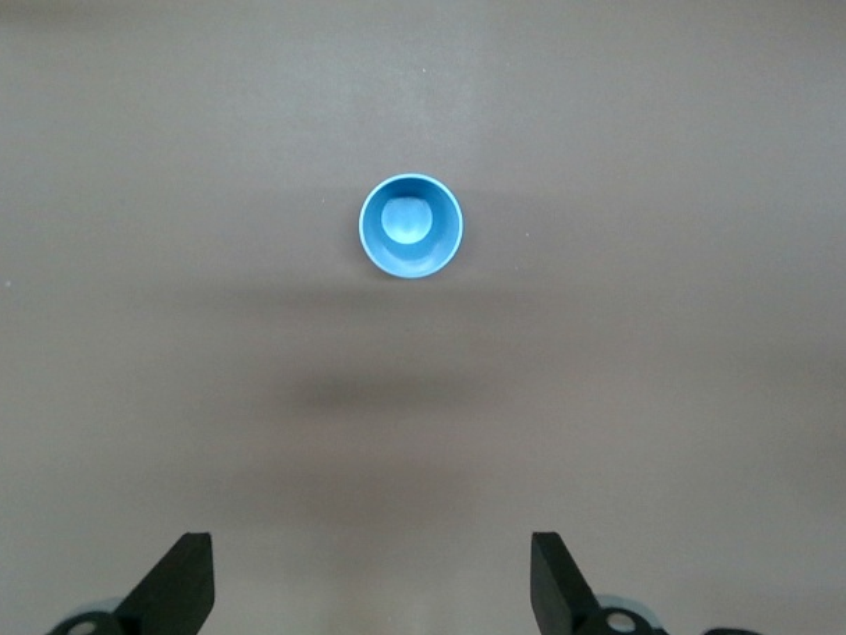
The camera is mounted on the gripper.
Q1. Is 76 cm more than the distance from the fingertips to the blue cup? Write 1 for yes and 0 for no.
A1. 1

